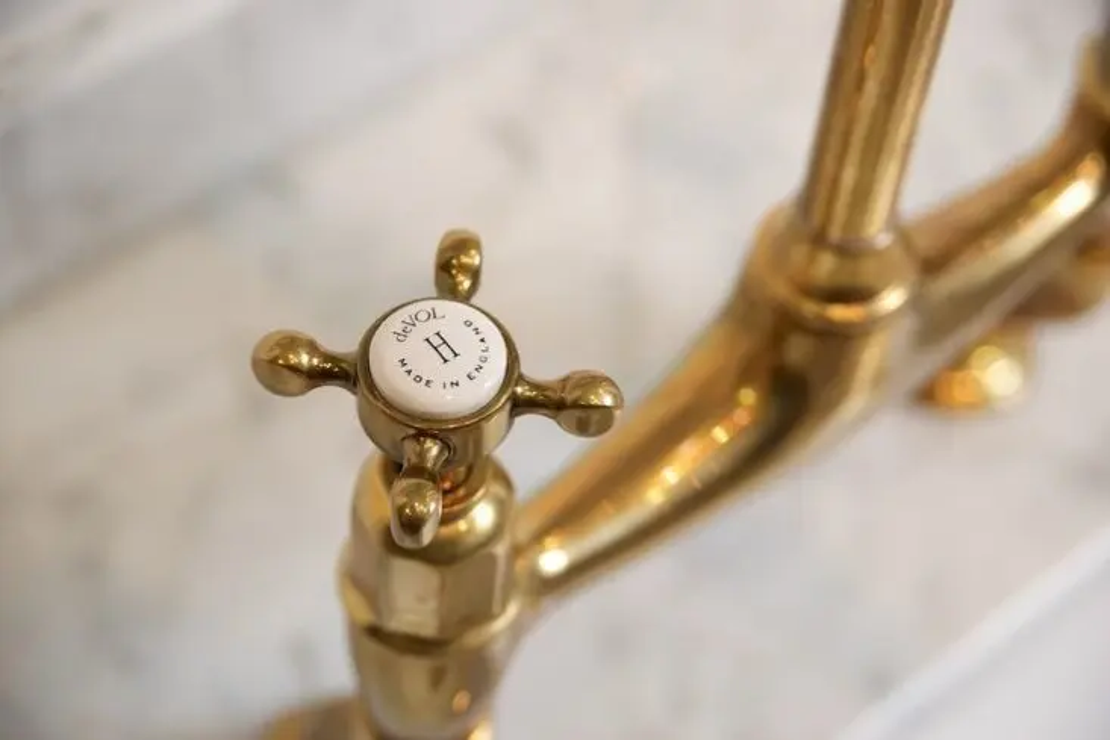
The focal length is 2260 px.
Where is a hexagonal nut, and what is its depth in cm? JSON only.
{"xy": [435, 568], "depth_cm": 46.5}
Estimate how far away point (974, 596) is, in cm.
61.6
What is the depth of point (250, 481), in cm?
61.0
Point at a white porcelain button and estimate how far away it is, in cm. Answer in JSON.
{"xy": [438, 359], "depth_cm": 42.6}
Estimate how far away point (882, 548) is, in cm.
62.6
